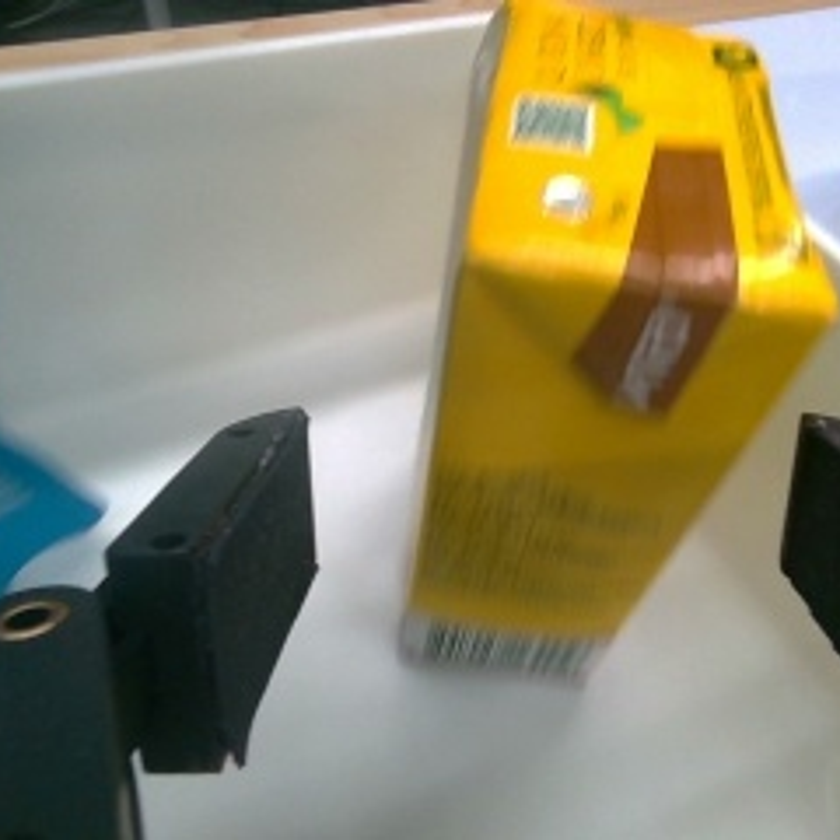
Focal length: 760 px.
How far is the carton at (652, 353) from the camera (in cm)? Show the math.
Real size ≈ 4.2 cm
Edges: (443, 324), (793, 373)
Size in pixels = sqrt((793 - 443)^2 + (373 - 324)^2) = 353 px
Depth = focal length * real size / size in pixels = 760 * 4.2 / 353 = 9.0 cm
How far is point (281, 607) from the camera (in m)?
0.089
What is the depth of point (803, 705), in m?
0.160
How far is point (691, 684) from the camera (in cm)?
16.2
